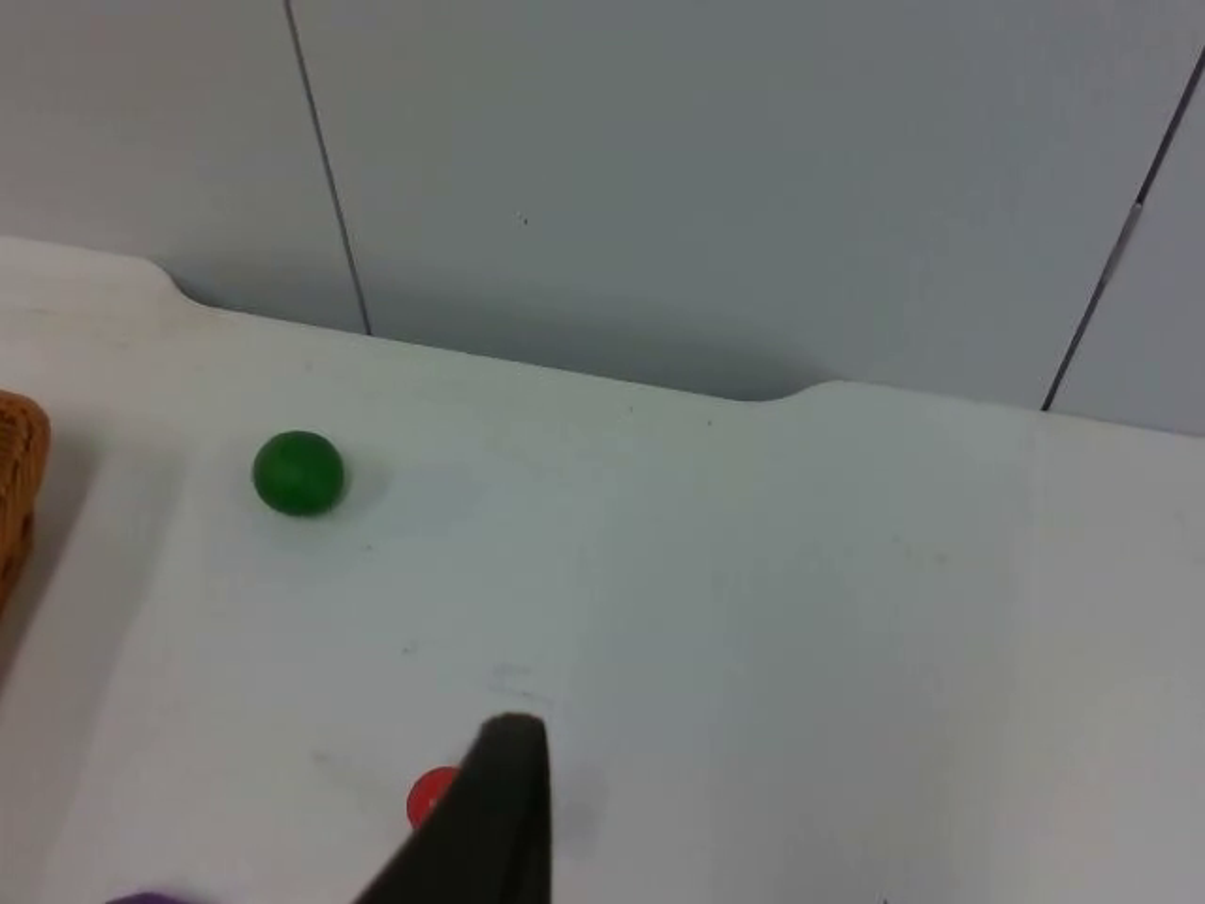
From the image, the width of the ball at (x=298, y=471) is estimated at 1.9 inches.
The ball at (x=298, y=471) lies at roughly 22.7 inches from the camera.
